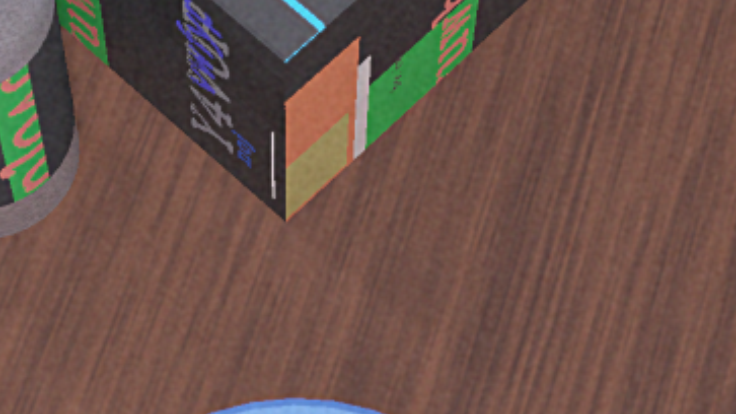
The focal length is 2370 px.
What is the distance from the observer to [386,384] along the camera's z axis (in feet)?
1.75

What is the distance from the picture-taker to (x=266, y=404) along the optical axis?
0.40m

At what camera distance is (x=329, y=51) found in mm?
496

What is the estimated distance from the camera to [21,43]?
0.48 meters

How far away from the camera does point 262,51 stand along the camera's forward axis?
19.13 inches

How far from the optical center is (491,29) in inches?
22.42

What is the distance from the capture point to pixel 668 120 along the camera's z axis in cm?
56.3

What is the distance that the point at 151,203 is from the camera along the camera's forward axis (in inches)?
21.65
